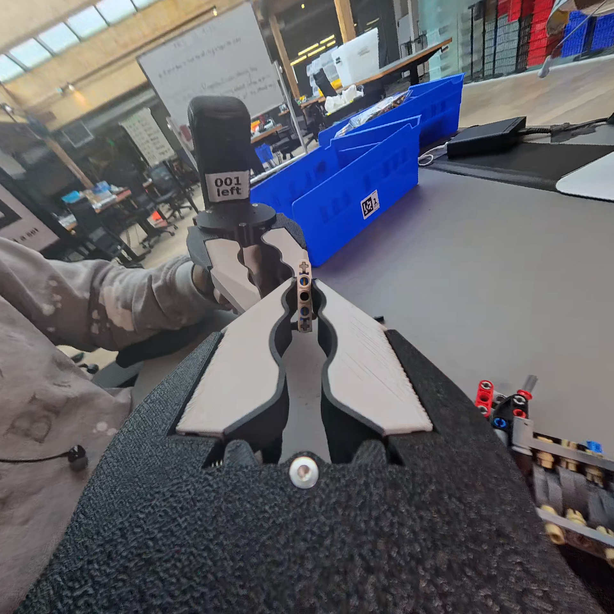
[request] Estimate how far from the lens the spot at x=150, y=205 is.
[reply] Approx. 13.5 feet
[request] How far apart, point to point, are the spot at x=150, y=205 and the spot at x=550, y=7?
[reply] Approx. 19.3 feet
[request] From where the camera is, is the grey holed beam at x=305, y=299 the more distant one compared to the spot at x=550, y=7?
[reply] No
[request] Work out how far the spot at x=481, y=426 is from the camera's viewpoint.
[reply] Approx. 0.2 feet
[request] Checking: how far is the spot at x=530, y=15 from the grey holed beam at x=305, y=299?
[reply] Approx. 18.6 feet
